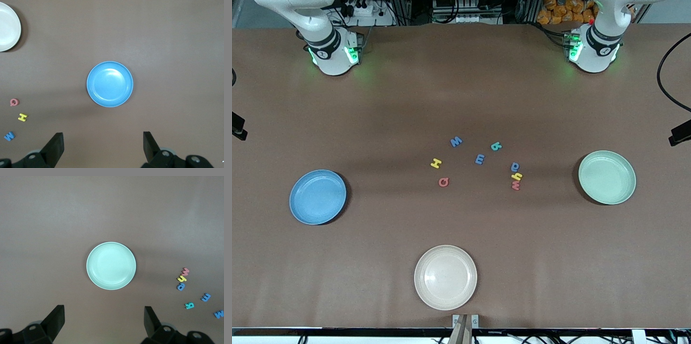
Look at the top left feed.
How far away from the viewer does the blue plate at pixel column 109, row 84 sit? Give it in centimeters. About 59.7 centimeters
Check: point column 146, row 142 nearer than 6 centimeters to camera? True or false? False
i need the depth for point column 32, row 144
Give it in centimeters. About 62.8 centimeters
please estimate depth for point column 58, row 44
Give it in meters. About 0.583 meters
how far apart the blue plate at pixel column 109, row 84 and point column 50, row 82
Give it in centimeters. About 26.3 centimeters
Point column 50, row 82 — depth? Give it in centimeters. About 59.9 centimeters
